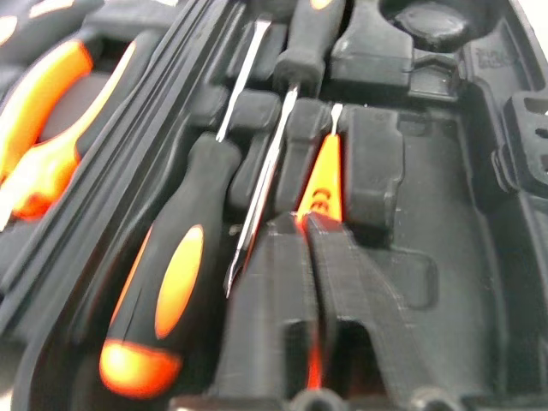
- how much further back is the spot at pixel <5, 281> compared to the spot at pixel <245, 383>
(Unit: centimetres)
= 2.2
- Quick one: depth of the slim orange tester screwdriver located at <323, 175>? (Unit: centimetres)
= 11.4
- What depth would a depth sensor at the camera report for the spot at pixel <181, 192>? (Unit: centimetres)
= 11.0
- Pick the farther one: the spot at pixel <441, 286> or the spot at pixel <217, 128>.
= spot at pixel <217, 128>
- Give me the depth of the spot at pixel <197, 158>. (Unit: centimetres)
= 11.8
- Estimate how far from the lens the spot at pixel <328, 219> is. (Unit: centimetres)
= 12.4
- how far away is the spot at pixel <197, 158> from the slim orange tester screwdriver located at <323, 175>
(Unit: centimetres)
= 4.4
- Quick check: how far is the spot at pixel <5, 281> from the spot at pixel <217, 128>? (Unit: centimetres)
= 8.3
